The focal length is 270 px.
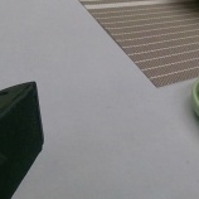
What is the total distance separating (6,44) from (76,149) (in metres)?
0.134

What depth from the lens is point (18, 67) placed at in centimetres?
23.9

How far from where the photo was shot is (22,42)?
0.877 ft

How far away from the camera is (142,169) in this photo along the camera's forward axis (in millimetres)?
168

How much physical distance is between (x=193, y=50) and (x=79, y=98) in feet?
0.451

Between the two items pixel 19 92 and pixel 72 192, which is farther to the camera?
pixel 72 192

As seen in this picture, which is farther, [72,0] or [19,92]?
[72,0]

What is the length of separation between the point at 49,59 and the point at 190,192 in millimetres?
161

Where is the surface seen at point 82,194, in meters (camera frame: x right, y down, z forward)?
(-0.009, 0.052, 0.157)

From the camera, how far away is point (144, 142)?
0.183 metres

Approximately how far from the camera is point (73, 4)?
0.336 metres

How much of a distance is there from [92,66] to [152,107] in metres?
0.069

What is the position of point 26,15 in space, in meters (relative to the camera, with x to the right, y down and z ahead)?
(-0.076, -0.090, 0.305)

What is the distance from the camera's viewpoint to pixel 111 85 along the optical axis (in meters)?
0.228

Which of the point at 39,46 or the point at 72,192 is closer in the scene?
the point at 72,192

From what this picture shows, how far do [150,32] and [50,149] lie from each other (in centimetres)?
18.2

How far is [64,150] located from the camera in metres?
0.179

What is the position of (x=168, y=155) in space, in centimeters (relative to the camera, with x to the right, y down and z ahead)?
(4.5, 3.7, 17.6)

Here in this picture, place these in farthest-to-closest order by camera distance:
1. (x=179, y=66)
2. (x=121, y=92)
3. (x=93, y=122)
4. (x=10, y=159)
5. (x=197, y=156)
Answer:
1. (x=179, y=66)
2. (x=121, y=92)
3. (x=93, y=122)
4. (x=197, y=156)
5. (x=10, y=159)

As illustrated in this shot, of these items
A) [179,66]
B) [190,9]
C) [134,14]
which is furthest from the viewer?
[190,9]

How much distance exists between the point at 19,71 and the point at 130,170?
0.126m

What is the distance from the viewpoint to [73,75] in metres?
0.235

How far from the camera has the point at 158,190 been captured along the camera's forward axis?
158 millimetres
